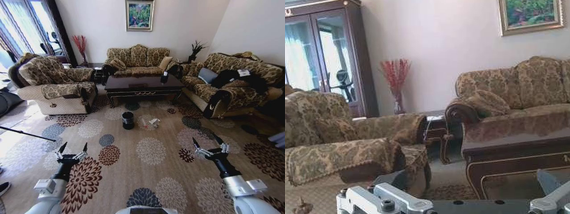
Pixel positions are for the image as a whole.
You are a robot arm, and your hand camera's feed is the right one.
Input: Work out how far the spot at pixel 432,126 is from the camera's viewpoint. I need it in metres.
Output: about 3.09 m
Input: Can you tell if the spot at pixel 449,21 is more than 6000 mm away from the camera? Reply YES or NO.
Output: NO
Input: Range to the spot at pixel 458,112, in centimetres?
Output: about 294 cm
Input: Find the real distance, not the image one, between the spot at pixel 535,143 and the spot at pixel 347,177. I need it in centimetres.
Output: about 108 cm
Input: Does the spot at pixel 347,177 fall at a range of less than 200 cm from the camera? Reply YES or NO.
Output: YES
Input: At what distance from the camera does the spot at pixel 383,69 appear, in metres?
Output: about 3.74 m
